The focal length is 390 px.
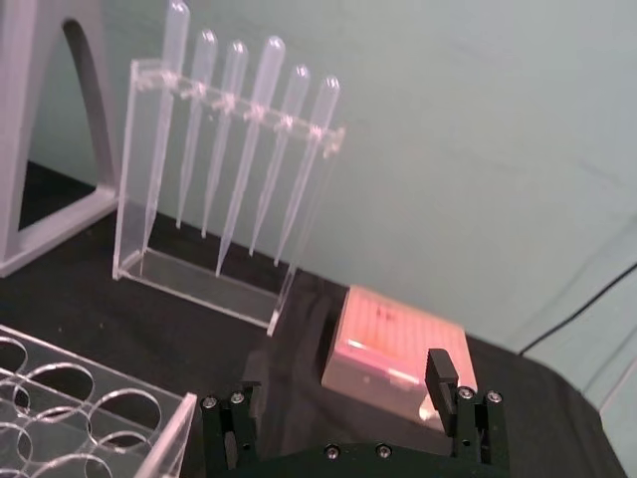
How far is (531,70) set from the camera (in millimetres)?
573

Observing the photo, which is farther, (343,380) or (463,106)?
(463,106)

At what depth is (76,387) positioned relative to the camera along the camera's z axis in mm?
250

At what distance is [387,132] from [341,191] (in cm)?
13.4

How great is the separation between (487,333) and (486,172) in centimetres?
33.3

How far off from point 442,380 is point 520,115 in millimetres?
585

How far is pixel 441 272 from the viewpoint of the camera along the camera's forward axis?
75.2 centimetres

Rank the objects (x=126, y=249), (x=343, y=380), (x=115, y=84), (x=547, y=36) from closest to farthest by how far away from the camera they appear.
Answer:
(x=343, y=380) < (x=126, y=249) < (x=547, y=36) < (x=115, y=84)

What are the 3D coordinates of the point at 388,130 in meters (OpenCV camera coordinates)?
(0.119, -0.183, 0.657)

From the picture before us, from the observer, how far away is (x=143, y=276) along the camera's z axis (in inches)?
14.33

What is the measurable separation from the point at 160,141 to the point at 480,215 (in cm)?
55.8

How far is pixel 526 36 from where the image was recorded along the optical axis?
0.557 m

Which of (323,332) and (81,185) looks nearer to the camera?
(323,332)

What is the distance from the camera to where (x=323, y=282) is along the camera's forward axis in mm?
442

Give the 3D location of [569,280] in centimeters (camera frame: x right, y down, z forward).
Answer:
(45.5, 7.3, 70.1)

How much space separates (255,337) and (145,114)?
0.661 feet

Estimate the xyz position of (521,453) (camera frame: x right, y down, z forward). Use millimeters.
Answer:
(174, 183, 331)

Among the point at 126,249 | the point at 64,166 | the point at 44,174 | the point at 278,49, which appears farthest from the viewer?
the point at 64,166

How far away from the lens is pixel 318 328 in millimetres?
378

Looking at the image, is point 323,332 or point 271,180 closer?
point 271,180

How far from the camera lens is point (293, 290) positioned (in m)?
0.414

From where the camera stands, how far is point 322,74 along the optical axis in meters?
0.645

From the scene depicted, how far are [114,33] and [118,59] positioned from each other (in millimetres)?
42
